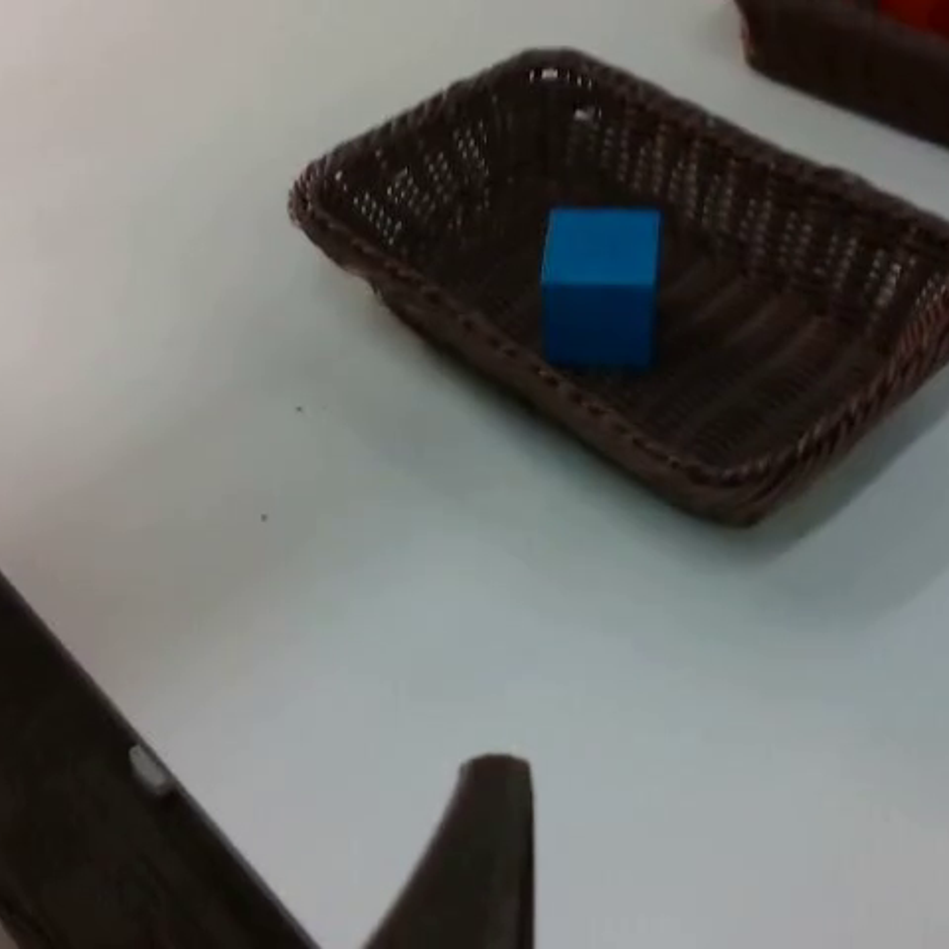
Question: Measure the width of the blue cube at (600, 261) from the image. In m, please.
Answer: roughly 0.048 m

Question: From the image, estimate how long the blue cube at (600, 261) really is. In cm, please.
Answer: roughly 7.0 cm

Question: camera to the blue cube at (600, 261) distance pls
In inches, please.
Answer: roughly 20.5 in

